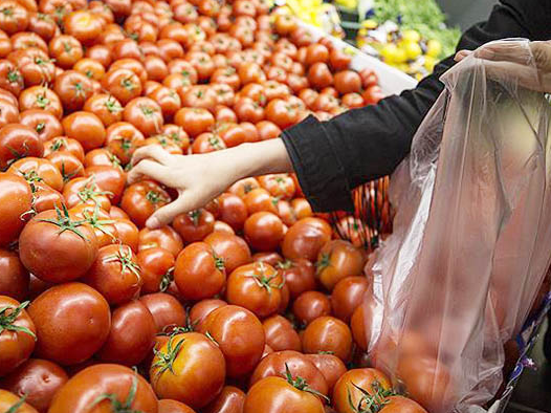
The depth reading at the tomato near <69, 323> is 28.4 inches.
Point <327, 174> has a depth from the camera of 40.3 inches.
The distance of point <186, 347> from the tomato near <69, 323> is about 4.6 inches.
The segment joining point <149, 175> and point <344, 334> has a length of 12.1 inches.
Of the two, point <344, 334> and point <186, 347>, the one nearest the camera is point <186, 347>.
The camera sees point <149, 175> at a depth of 41.0 inches.
